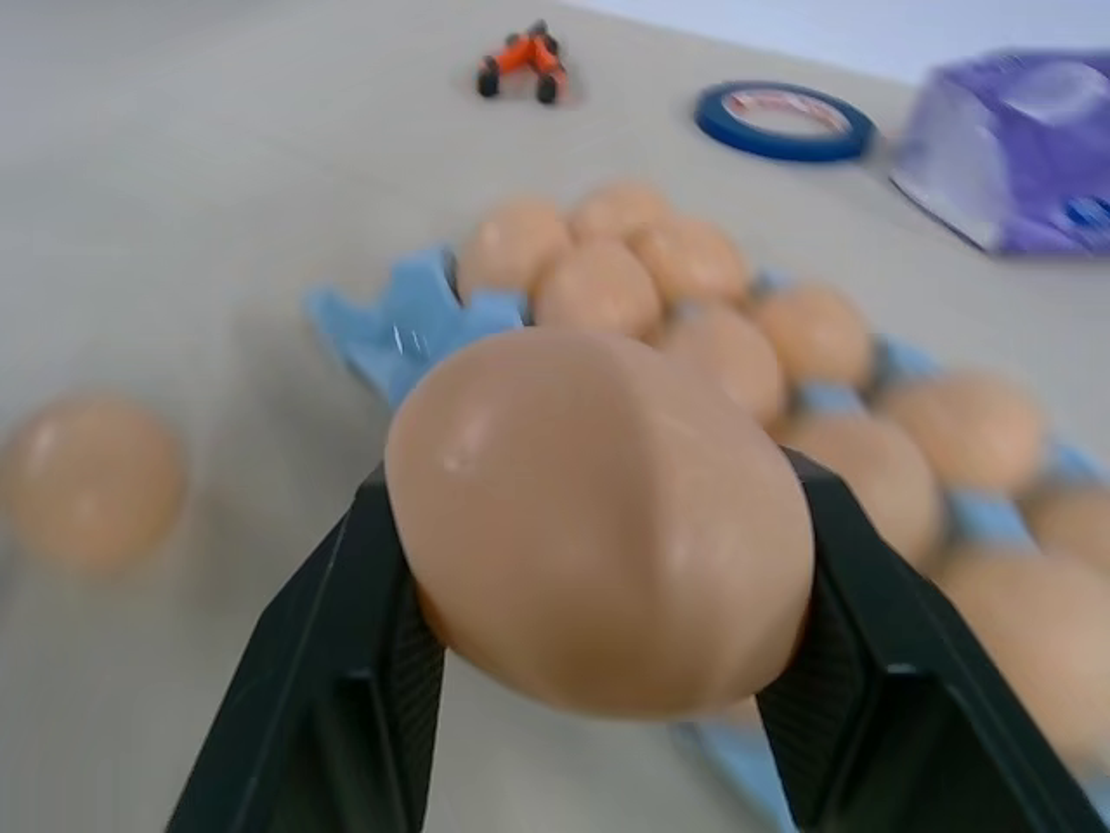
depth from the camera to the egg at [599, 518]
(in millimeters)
about 64 millimeters
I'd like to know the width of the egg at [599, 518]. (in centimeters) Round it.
about 4 centimeters
